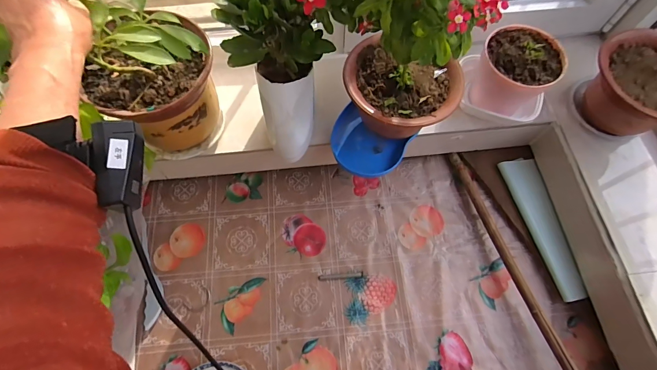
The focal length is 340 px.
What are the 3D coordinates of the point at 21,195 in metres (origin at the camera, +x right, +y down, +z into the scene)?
(-0.191, 0.006, 0.210)

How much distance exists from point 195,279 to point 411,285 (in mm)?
422

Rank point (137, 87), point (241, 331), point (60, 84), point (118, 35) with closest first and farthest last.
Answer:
point (60, 84) → point (118, 35) → point (137, 87) → point (241, 331)

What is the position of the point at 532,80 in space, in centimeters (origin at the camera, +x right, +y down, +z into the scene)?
(34.6, -17.8, 57.1)

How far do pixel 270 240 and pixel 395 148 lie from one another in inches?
12.20

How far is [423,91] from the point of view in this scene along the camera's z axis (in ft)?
1.797

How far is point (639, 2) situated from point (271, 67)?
2.440 feet

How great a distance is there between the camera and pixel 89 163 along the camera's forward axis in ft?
0.833

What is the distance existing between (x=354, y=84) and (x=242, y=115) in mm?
239

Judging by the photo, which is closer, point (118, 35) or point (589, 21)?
point (118, 35)

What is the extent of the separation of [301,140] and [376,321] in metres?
0.363

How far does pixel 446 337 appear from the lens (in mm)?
620

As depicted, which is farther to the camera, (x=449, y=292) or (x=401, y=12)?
(x=449, y=292)

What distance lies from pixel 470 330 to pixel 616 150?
45.0 cm

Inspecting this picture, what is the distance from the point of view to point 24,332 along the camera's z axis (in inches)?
6.98

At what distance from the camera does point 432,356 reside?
60.8cm

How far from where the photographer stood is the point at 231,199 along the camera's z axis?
2.394ft

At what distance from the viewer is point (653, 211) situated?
59.9 centimetres

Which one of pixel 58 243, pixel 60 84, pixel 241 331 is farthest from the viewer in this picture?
pixel 241 331

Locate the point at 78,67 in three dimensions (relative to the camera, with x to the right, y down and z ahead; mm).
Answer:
(-213, -100, 287)

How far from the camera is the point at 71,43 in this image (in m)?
0.288

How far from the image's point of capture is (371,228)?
703mm
